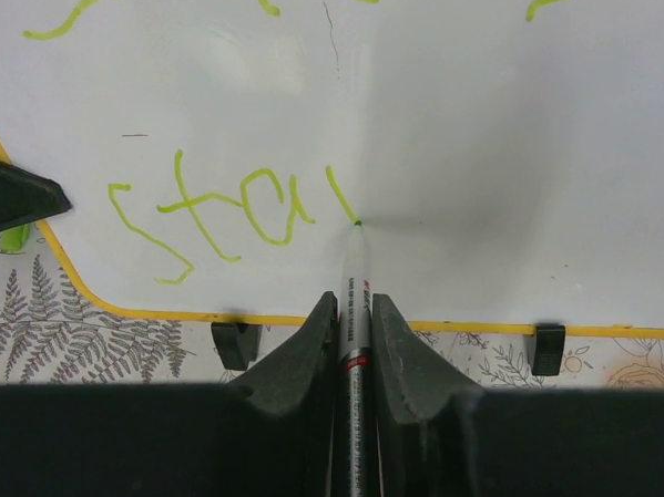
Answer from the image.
The depth offset of point (101, 76) relative to point (418, 361) is 9.5cm.
From the viewpoint of this photo, point (416, 156) is 18.6cm away.
From the camera's viewpoint, the farther of point (551, 116) and point (49, 147) is point (49, 147).
From point (414, 63) to point (418, 361) it is 11.4cm.
The distance from point (49, 147) to point (416, 156) is 15.7cm.
Seen from the camera, point (414, 63) lies at a depth of 16.5cm.
